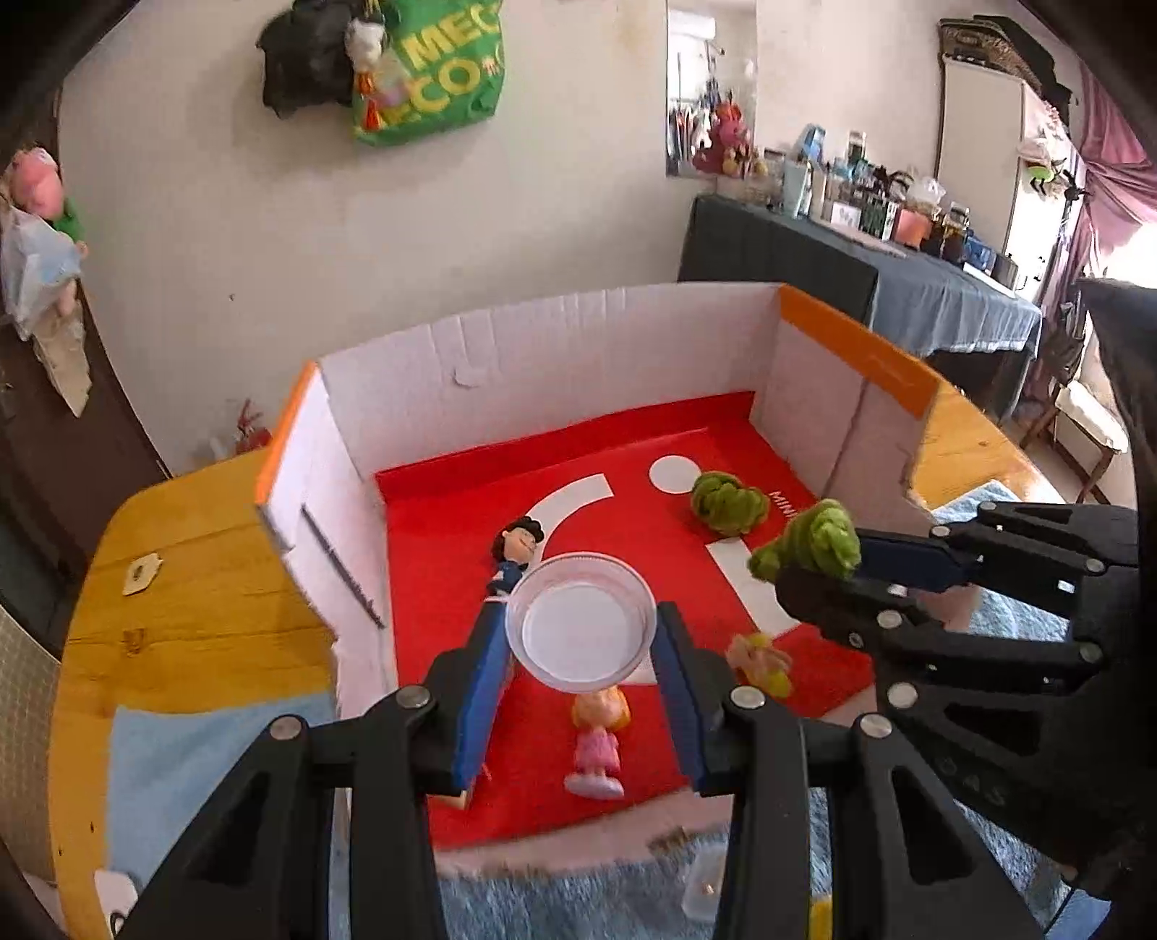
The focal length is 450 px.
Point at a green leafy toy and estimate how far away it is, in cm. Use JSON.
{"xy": [729, 507], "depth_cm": 22.9}
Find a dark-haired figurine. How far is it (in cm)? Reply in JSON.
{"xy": [515, 543], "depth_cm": 22.1}
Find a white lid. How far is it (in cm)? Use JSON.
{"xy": [580, 614], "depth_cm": 12.5}
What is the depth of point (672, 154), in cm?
87.1
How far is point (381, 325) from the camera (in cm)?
104.2
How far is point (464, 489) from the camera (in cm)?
26.9
